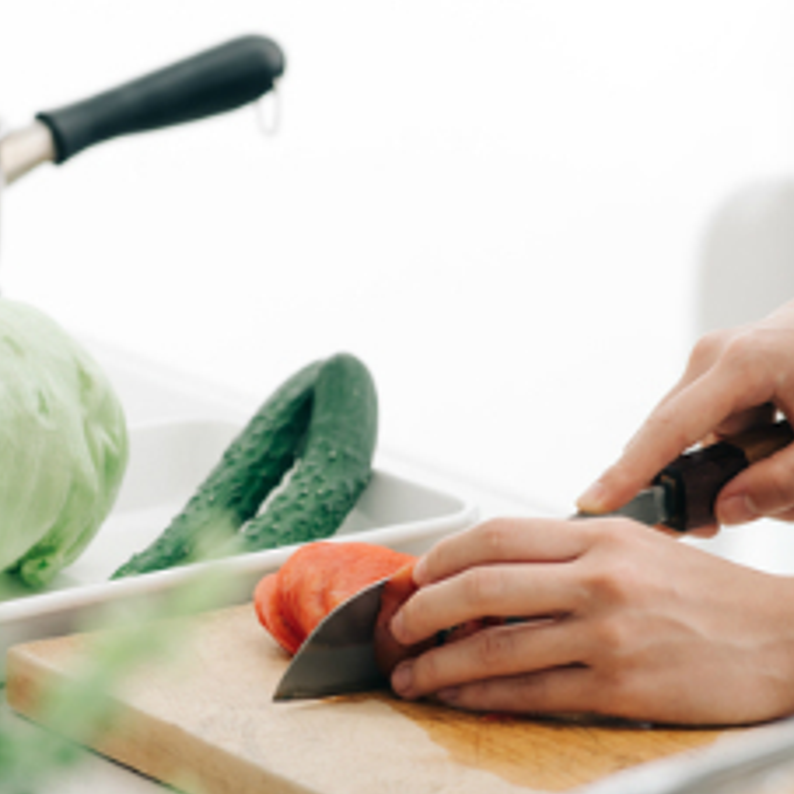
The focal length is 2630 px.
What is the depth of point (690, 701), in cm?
92.2
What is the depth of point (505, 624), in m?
0.955
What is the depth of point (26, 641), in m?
0.997
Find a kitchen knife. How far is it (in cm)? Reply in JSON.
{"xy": [652, 505], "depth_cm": 102.8}
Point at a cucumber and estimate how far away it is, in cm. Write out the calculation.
Location: (264, 463)
Edges: (117, 575), (376, 390)
Span in pixels = √((376 − 117)² + (575 − 390)²) = 318 px
True span ≈ 13.4 cm
Distance from the camera = focal length × true span / span in pixels = 2630 × 13.4 / 318 = 110.8 cm
